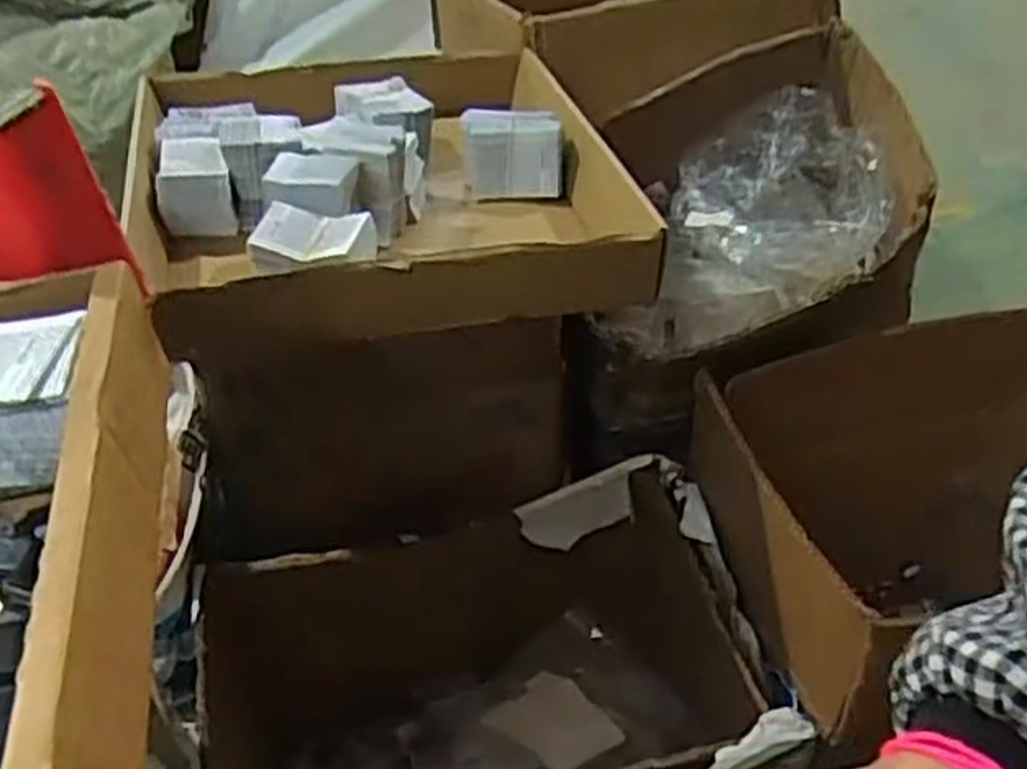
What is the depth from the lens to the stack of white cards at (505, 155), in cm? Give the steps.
Edge pixels: (462, 155), (563, 155)
True span parallel to the image plane: about 8.4 cm
Span in pixels = 563 - 462 = 101 px
Focal length: about 980 px
Depth = focal length * true span / span in pixels = 980 * 8.4 / 101 = 81.5 cm
